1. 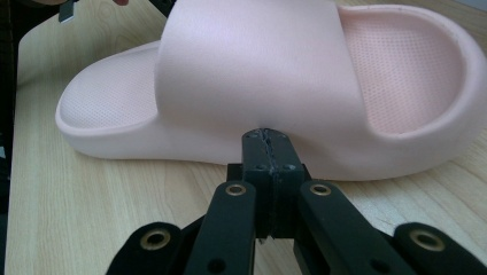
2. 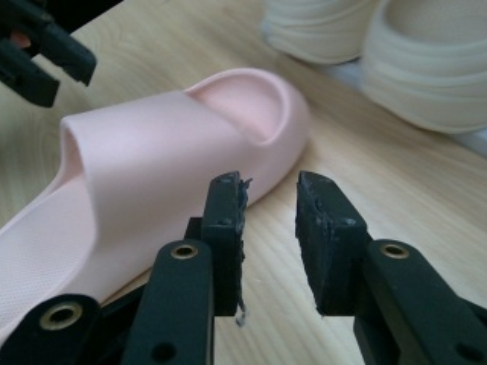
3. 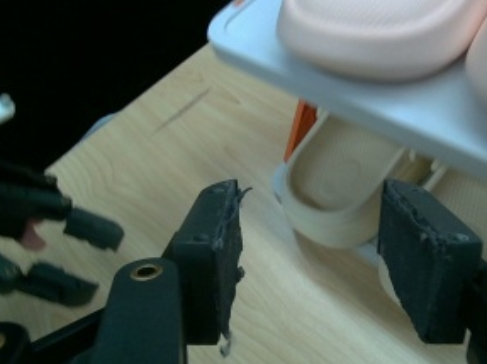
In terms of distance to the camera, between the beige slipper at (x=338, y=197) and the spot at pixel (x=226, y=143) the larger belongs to the spot at pixel (x=226, y=143).
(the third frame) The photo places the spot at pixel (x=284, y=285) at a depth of two hundred ninety-three millimetres.
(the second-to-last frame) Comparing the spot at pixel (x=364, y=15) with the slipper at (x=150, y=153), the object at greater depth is the spot at pixel (x=364, y=15).
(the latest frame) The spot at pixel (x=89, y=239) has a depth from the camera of two hundred eighty-two millimetres.
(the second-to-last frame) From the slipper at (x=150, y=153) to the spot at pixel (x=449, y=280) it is one hundred fifty-seven millimetres.
